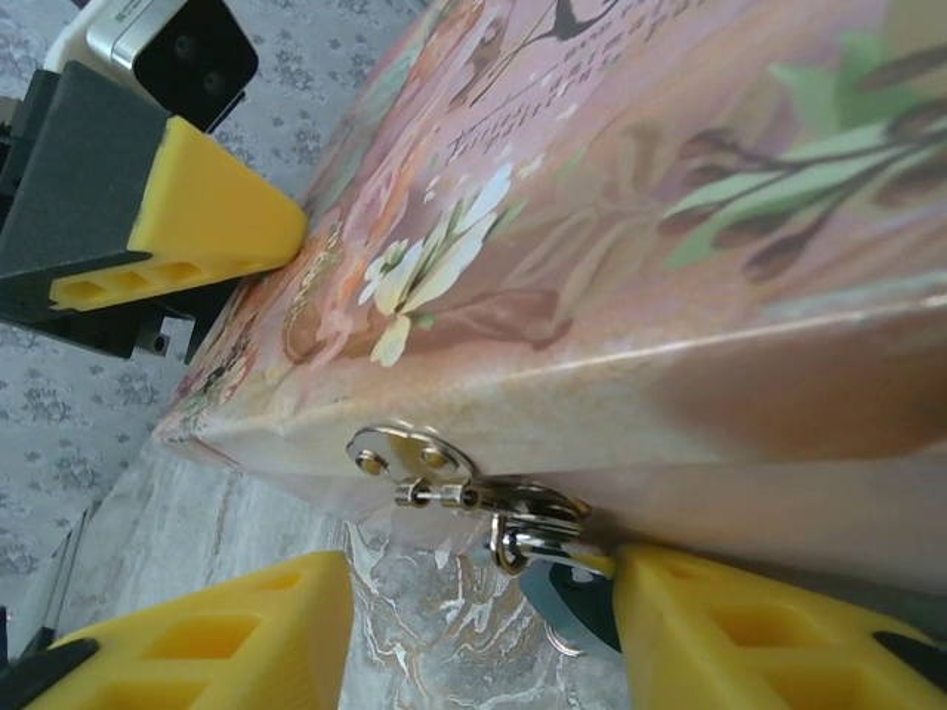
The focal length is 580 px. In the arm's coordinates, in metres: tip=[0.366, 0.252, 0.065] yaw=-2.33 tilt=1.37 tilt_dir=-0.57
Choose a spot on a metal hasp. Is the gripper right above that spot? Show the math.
Metal hasp: at (403, 451)
Spot straight below the gripper: (572, 623)
Offset right in the image: about 0.015 m, after correcting for the viewing angle (in raw pixels, the point is left of the landing spot)
Offset up in the image: about -0.001 m
Image right, in the arm's axes = (cos(yaw), sin(yaw)) = (cos(-2.33), sin(-2.33)) = (-0.688, -0.725)
Image up, in the arm's axes = (-sin(yaw), cos(yaw)) = (0.725, -0.688)
Move = offset right * image right + offset up * image up = 0.015 * (-0.688, -0.725) + (-0.001) * (0.725, -0.688) = (-0.011, -0.010) m
Target = tip + move = (0.366, 0.252) + (-0.011, -0.010) = (0.355, 0.242) m
Length of the move = sqrt((-0.011)^2 + (-0.010)^2) = 0.015 m
Lined up (within 0.02 m)? 0.015 < 0.02, so yes
